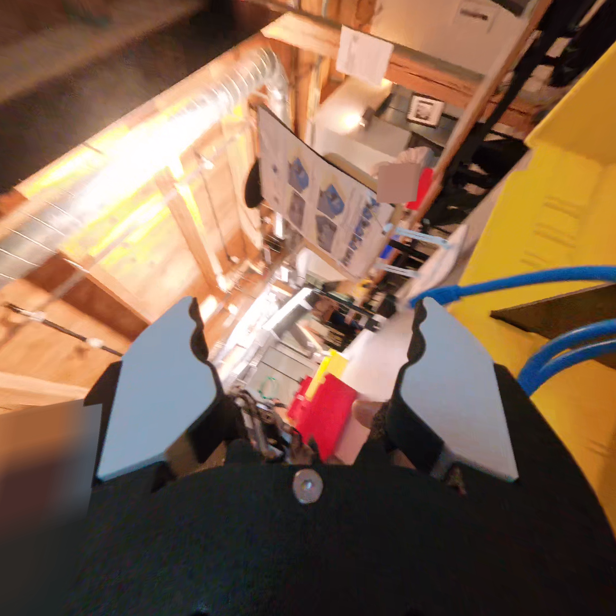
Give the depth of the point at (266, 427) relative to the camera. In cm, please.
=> approx. 49.3 cm
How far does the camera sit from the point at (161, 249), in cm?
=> approx. 359.1 cm
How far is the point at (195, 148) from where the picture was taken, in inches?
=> approx. 129.3 in
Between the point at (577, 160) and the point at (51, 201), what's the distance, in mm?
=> approx. 2313 mm
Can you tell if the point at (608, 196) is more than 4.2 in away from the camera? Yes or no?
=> yes
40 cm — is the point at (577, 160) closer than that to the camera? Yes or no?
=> yes
